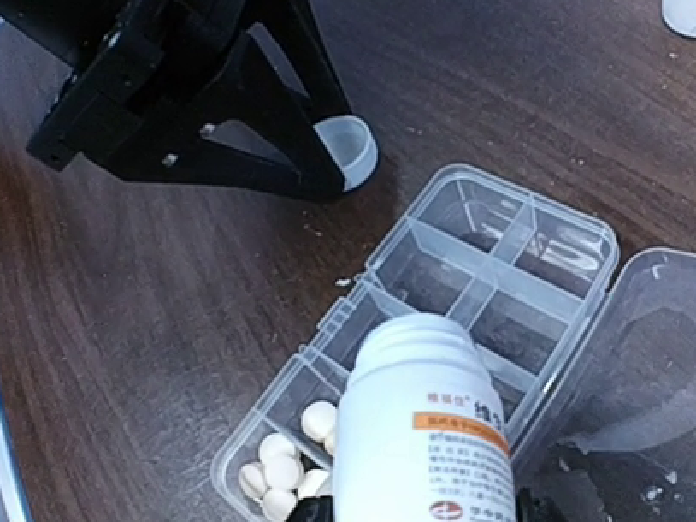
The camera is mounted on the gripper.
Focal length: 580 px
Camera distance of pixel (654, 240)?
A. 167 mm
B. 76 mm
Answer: A
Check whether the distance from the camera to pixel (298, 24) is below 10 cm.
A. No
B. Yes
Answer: A
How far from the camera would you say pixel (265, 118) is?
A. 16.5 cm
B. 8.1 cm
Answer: A
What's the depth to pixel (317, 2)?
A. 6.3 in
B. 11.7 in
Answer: B
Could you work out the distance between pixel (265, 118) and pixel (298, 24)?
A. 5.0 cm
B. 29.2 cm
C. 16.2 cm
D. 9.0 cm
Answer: A
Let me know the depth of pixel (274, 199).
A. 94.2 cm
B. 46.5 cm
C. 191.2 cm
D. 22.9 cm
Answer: D
